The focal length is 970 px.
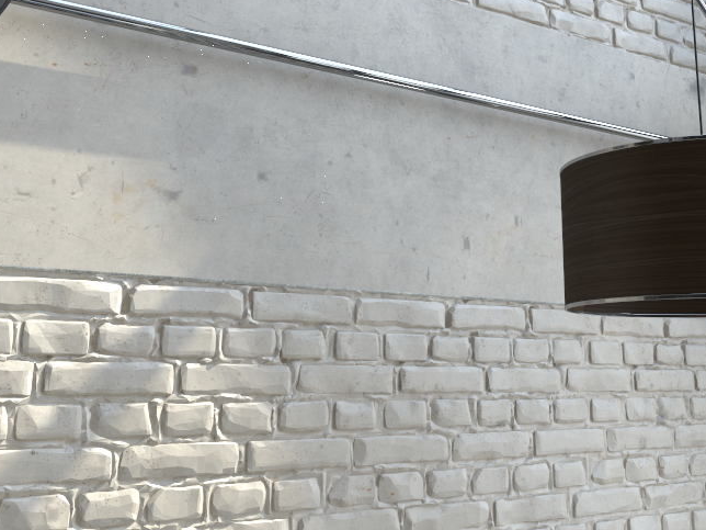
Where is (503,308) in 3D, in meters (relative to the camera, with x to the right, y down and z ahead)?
(0.39, 0.11, 2.50)

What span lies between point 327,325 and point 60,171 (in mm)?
673

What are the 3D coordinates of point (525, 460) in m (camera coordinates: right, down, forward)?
(0.43, 0.49, 2.50)

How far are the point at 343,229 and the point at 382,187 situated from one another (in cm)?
16

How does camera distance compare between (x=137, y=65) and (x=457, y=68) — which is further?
(x=457, y=68)

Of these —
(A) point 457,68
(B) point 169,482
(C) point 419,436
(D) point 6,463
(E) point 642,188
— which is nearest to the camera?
(E) point 642,188

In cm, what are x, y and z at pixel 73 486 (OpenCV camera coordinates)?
(-51, 40, 187)

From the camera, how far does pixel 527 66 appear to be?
2.63m

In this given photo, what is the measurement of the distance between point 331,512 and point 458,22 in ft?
4.11

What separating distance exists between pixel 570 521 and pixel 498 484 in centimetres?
27

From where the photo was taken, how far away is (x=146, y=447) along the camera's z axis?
6.39 feet

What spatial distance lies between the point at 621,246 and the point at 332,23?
96cm

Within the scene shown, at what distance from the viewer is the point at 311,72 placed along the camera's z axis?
223cm

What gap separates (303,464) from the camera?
2135mm

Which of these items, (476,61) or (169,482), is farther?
(476,61)

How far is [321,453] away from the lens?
2.16 meters

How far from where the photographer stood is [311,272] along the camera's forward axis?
7.17 ft

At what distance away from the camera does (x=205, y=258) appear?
204 centimetres

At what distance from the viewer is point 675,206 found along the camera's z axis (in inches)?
63.4

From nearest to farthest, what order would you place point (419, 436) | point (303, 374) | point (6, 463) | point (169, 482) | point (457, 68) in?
point (6, 463), point (169, 482), point (303, 374), point (419, 436), point (457, 68)

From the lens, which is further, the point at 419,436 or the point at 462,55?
the point at 462,55

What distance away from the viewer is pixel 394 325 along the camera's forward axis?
7.58 feet

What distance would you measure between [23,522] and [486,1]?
1.68m
